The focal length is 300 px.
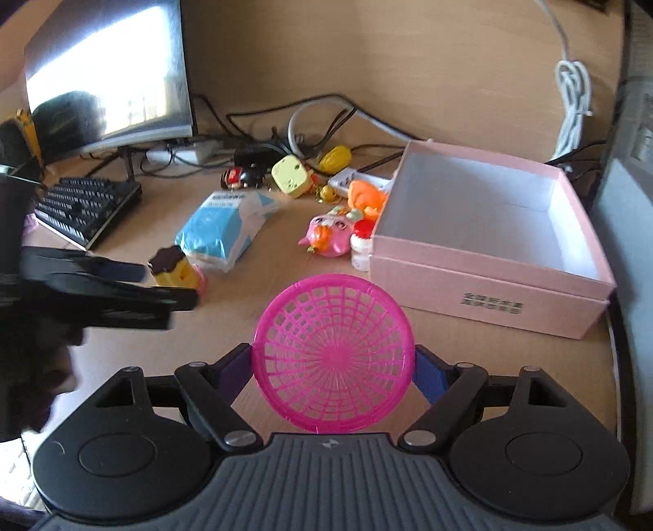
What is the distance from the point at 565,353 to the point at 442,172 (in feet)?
0.837

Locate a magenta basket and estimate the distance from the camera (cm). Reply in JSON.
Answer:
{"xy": [333, 360], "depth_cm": 12.5}

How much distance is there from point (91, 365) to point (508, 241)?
1.547ft

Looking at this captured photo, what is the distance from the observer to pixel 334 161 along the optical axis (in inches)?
15.85

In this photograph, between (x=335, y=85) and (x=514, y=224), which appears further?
(x=335, y=85)

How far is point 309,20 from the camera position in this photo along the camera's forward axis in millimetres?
318

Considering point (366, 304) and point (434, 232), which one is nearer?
point (366, 304)

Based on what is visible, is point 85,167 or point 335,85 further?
point 85,167

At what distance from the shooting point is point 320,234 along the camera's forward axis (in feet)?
0.932

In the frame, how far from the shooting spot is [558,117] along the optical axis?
269 mm

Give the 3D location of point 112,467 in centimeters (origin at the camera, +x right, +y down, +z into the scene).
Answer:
(-4.1, 3.7, 3.6)

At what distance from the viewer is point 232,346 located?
0.783ft

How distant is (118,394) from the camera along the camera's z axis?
0.065 meters

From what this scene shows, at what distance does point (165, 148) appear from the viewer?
51.1 cm

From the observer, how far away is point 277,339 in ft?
0.410

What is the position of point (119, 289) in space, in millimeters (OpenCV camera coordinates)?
(-143, 11, 165)

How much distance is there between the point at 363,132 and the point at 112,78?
0.484m

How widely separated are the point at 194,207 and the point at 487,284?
388 mm
